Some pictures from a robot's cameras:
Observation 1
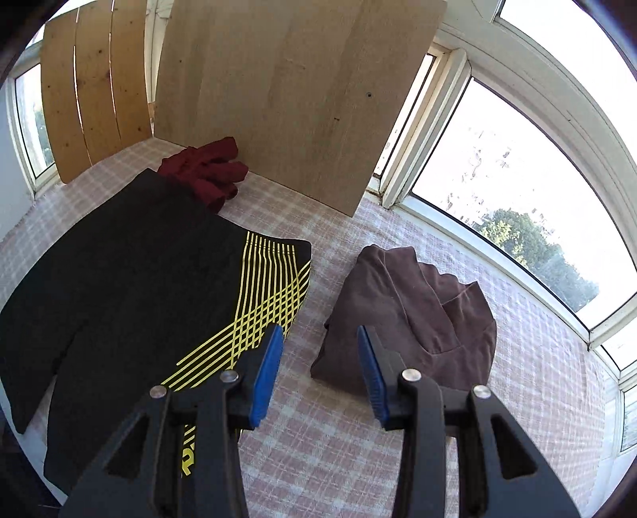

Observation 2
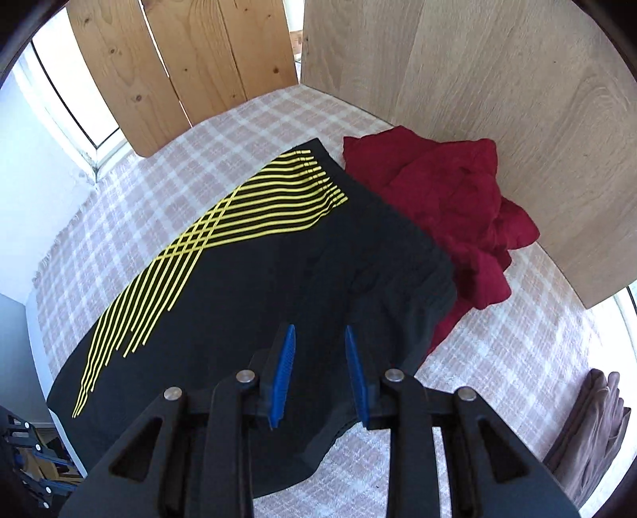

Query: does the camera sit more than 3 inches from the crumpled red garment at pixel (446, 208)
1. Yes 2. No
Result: 1.
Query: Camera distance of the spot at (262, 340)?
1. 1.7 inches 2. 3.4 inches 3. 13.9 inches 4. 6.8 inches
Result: 4.
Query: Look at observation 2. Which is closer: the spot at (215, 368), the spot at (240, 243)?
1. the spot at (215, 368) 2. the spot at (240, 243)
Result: 1.
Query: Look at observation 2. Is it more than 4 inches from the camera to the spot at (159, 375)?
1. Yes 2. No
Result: 1.
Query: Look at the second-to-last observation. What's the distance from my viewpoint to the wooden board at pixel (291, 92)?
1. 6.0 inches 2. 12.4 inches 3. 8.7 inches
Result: 2.
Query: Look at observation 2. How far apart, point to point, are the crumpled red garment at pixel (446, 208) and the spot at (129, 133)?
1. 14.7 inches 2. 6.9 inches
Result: 1.
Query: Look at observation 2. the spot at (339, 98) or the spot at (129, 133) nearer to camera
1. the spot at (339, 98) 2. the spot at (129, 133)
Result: 2.
